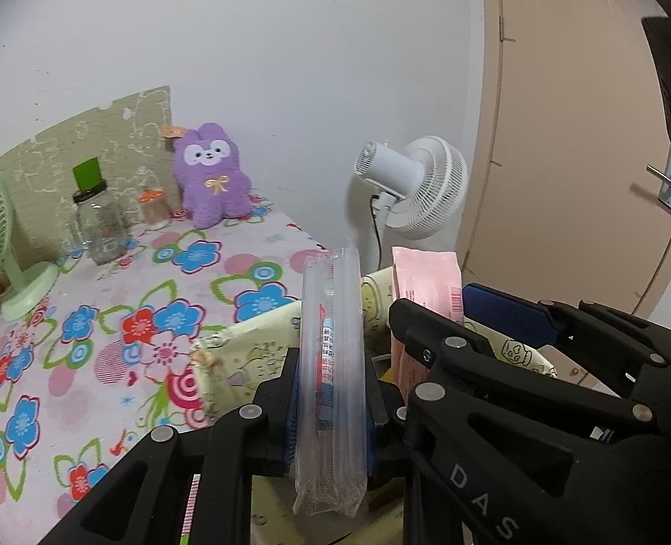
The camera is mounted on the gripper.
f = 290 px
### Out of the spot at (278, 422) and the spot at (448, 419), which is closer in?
the spot at (448, 419)

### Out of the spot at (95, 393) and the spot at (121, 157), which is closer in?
the spot at (95, 393)

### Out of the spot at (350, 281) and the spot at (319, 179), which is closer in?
the spot at (350, 281)

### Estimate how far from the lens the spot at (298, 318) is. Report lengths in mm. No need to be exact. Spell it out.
one hundred ninety-seven millimetres

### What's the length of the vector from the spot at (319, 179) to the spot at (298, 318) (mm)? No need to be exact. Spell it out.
six hundred thirty-eight millimetres

